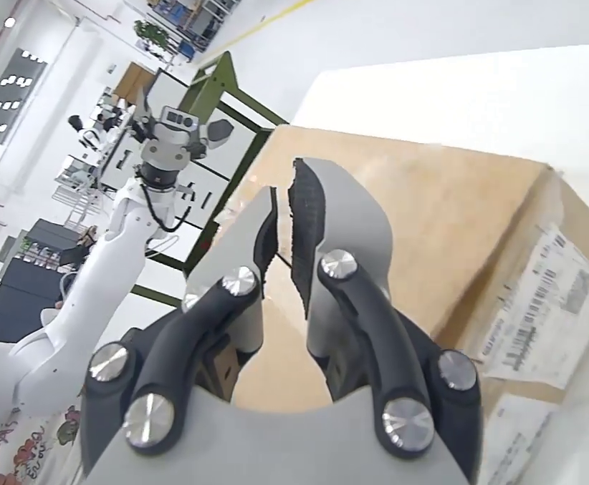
1. Give me the depth of the white label located at [552, 287]. In inches, please. Leave out the unit.
7.2
2. What's the spatial distance between the box located at [454, 210] and point [184, 370]? In inches, please. Leave out the unit.
6.2
3. Estimate depth: the box located at [454, 210]. In inches, please. Leave out the unit.
7.0
4. I'd like the distance from the camera to point [59, 462]. In inches, please. Leave out the unit.
28.2
5. Relative to the camera, is point [291, 18] farther off than point [184, 370]?
Yes
